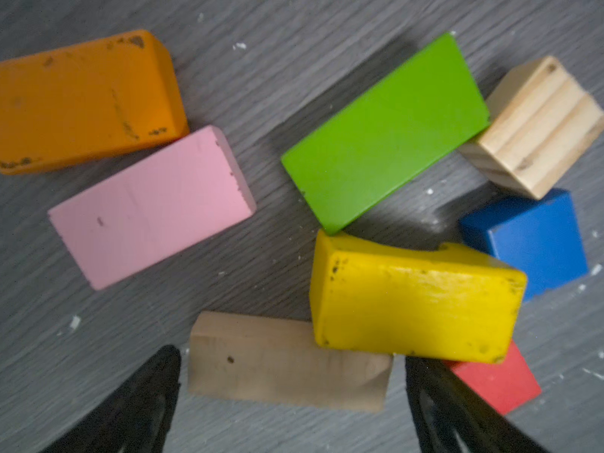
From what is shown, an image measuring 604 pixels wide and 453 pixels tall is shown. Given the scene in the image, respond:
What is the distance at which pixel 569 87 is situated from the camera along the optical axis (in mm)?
79

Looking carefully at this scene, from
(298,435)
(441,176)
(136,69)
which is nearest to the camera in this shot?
(136,69)

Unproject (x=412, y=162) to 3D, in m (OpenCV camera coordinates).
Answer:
(0.034, -0.019, 0.079)

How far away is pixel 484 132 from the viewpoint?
81mm

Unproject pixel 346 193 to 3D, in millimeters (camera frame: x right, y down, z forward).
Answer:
(14, -10, 80)

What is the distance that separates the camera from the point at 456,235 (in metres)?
0.101

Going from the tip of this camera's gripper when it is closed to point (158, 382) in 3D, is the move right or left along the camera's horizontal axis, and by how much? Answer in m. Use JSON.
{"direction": "left", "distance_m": 0.042}

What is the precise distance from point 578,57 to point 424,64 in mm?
64

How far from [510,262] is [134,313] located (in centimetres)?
14.1

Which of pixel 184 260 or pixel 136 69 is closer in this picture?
pixel 136 69

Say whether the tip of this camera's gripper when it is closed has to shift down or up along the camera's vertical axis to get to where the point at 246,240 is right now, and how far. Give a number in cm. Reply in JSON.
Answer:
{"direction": "up", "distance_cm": 4.2}

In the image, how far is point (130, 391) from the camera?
71 millimetres

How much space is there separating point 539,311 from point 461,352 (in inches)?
2.36

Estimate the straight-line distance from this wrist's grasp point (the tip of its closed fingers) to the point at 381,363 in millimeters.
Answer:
34

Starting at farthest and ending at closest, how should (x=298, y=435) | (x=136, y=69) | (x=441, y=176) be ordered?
(x=298, y=435) → (x=441, y=176) → (x=136, y=69)

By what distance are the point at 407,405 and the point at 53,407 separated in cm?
15.7

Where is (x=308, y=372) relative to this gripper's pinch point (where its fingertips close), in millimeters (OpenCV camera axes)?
(8, 3, 0)

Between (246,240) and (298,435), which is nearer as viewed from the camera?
(246,240)

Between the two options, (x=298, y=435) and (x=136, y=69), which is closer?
(x=136, y=69)

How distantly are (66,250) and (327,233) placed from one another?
0.332ft

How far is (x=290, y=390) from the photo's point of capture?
0.097 m

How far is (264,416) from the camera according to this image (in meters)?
0.117

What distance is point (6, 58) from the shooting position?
0.079 metres

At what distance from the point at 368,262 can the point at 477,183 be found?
58mm

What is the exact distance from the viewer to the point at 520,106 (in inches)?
3.11

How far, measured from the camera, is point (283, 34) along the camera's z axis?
8.2 cm

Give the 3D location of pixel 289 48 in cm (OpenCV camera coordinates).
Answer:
(-0.4, -5.6, 8.3)
